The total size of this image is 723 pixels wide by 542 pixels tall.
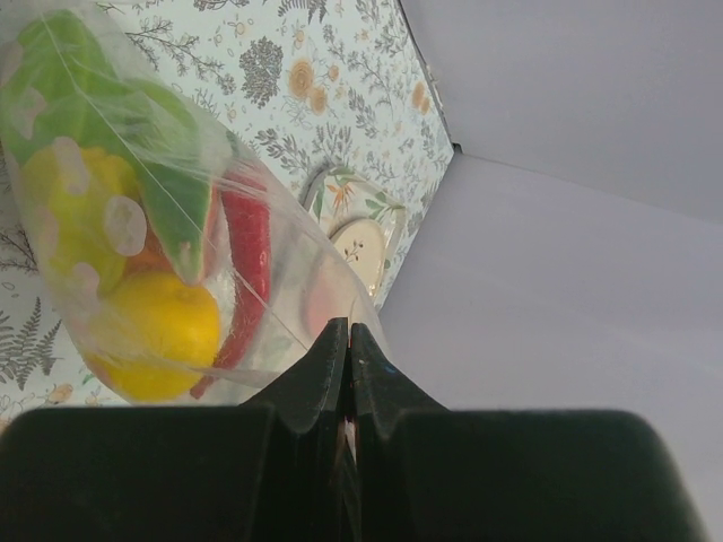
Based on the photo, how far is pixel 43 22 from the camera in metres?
0.248

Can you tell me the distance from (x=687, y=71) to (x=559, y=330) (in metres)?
0.465

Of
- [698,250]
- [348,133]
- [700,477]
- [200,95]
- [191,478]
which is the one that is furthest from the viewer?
[698,250]

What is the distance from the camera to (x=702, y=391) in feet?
2.349

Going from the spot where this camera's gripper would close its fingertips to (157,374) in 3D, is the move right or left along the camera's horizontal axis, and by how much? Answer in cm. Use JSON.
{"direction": "left", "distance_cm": 9.3}

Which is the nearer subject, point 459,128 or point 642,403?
point 642,403

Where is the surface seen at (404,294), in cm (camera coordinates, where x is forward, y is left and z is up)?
(94.0, -11.1, -4.0)

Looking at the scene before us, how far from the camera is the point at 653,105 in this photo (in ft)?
1.890

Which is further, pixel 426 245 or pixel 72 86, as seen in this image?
pixel 426 245

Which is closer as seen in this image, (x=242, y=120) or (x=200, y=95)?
(x=200, y=95)

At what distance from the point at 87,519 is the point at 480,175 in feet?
3.261

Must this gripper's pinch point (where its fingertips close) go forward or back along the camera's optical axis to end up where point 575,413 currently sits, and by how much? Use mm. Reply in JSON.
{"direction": "back", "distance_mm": 117}

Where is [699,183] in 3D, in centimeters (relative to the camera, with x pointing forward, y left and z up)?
(68.7, -54.5, 14.4)

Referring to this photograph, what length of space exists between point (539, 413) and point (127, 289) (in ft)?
0.712

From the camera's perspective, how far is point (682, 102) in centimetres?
54.9

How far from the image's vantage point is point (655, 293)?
2.553 feet

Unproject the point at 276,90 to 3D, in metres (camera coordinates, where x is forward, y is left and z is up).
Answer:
(0.446, 0.077, 0.186)

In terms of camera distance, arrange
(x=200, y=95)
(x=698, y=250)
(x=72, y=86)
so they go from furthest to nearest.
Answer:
(x=698, y=250) → (x=200, y=95) → (x=72, y=86)

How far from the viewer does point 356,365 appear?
0.100 meters

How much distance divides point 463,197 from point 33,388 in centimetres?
82.0

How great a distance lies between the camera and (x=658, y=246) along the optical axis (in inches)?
31.27

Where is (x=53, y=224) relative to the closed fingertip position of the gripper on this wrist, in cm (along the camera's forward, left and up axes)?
(7.5, 15.2, 4.4)

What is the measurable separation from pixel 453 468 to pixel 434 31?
0.713 m

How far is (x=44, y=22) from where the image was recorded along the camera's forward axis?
24.8 cm

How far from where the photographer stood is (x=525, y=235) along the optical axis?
0.886 m

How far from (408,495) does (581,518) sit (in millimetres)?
11

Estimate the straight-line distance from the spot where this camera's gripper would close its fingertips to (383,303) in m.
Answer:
0.807
